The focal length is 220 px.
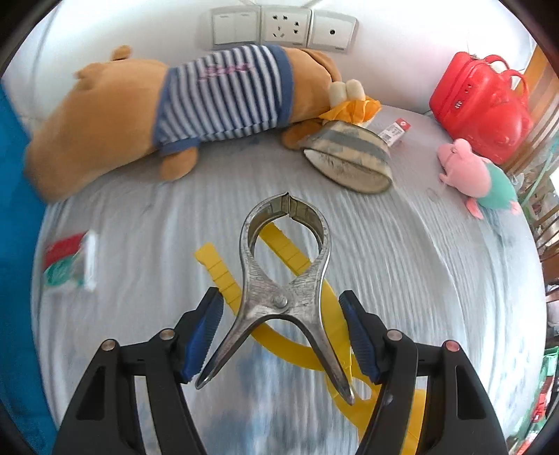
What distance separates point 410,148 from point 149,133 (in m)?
0.41

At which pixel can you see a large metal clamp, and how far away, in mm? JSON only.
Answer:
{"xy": [285, 276], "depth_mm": 207}

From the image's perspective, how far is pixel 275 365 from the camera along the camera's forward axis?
0.566 feet

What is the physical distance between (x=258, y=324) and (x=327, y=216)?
0.18 m

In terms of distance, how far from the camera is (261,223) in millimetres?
119

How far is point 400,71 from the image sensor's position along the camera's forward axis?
314 millimetres

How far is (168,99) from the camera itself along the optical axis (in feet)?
0.59

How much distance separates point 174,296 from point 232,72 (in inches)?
9.59

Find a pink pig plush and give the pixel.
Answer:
(471, 172)

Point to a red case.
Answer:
(479, 102)

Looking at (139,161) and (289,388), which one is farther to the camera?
(139,161)

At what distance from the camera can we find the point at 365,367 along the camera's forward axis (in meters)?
0.07

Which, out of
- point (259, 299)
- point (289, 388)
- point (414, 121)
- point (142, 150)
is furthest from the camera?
point (414, 121)

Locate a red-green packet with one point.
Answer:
[70,263]

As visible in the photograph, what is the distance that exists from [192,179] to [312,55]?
22.6cm

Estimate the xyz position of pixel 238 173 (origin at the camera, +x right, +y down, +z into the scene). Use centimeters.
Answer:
(-4.9, -7.8, 25.4)

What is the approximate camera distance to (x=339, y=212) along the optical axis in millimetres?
241

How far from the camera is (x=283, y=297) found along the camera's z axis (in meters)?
0.09

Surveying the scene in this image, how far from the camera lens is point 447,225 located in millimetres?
251

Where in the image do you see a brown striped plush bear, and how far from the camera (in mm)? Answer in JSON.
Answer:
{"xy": [182, 108], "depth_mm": 188}

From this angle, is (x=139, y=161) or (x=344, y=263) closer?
(x=344, y=263)

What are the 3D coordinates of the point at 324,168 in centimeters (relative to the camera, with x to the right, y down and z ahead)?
(5.7, -8.5, 25.3)
